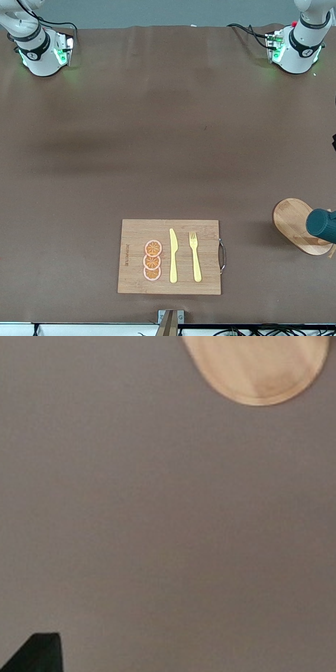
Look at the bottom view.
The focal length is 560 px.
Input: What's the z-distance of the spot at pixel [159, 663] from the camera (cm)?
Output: I'd estimate 69.0 cm.
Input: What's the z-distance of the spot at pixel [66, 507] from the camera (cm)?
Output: I'd estimate 65.2 cm.
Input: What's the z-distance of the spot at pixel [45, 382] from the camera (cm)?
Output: I'd estimate 61.5 cm.
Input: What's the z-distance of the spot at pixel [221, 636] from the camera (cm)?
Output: I'd estimate 66.6 cm.
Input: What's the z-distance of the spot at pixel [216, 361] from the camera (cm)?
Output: I'd estimate 56.7 cm.
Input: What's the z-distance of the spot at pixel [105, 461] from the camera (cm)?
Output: I'd estimate 62.9 cm.
